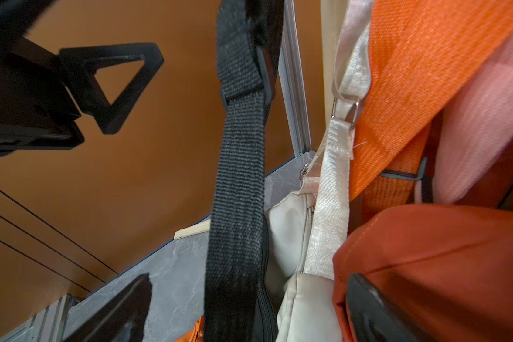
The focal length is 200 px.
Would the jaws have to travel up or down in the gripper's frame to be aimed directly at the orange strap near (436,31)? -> up
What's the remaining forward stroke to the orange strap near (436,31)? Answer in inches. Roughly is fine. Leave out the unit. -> 2
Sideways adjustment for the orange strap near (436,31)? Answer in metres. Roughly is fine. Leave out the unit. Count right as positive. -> 0.09
